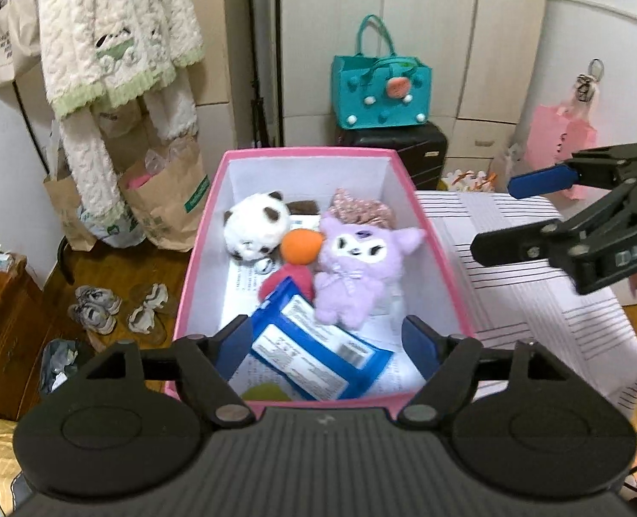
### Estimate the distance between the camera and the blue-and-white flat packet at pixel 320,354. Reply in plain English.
Approximately 265 mm.

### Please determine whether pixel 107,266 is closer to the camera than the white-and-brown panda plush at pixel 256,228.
No

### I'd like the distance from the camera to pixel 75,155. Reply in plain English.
The camera is 556 mm from pixel 75,155.

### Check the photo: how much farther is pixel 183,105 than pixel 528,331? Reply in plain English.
Close to 625 mm.

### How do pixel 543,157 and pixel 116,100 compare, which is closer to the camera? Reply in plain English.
Pixel 116,100 is closer to the camera.

